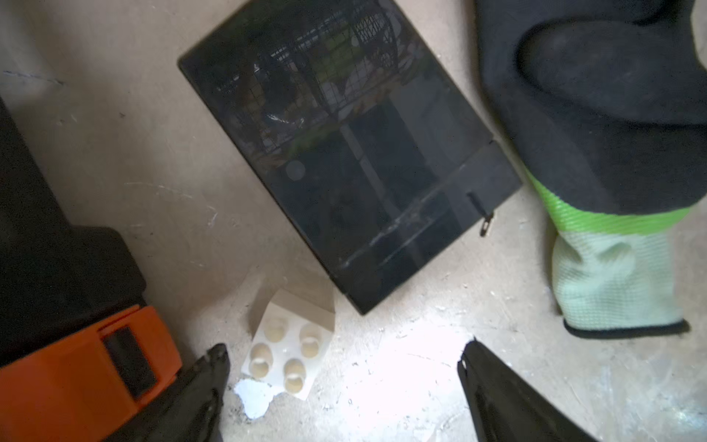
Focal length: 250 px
[request] For the fingertips to meet the small black box @ (x=344, y=160), what sideways, vertical and forward/back shift is required (centimeters)?
[reply] Left: 0.2 centimetres, up: 6.7 centimetres, forward: 2.0 centimetres.
[request] From this vantage point, how far off is the loose white brick @ (x=287, y=349) (centimeters)?
[reply] Approx. 13.0 centimetres.
[request] Is the loose white brick @ (x=287, y=349) rightward of where the gripper currently is? Yes or no?
[reply] No.
